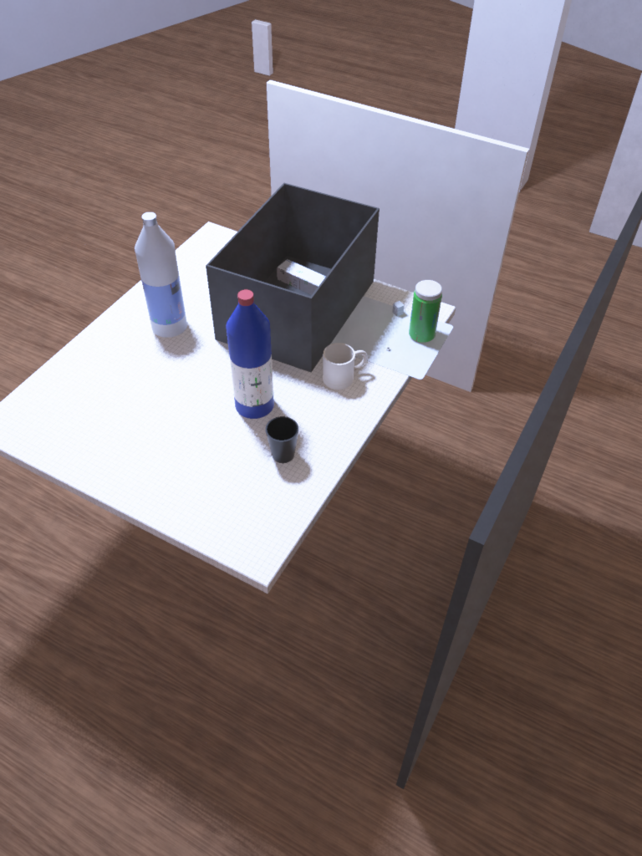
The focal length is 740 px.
[INFO] foreground pick, the cup at pixel <282, 432> vs the surface at <615, 191>: The cup at pixel <282, 432>.
[INFO] farther item, the surface at <513, 466> vs the bottle at pixel <251, 359>: The bottle at pixel <251, 359>.
[INFO] the mug at pixel <340, 372> z-depth: 166 cm.
[INFO] straight-line distance the mug at pixel <340, 372> to the surface at <58, 568>: 105 cm.
[INFO] camera-to-jar at pixel <425, 311> distance: 173 cm.
